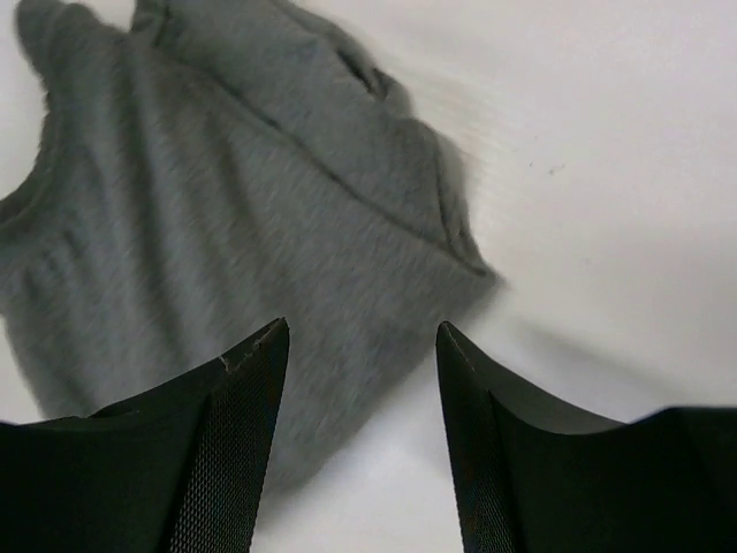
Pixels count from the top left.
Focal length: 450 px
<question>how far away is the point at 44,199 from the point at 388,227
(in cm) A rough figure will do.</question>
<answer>Close to 18cm.</answer>
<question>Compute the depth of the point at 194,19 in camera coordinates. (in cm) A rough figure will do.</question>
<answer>Roughly 23cm.</answer>
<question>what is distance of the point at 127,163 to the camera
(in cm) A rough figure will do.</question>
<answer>Estimated at 21cm.</answer>
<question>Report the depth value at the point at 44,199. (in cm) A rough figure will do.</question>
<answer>23cm, roughly.</answer>
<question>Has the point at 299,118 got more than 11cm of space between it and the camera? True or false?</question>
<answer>true</answer>
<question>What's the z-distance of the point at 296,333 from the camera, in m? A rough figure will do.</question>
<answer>0.20m from the camera.</answer>
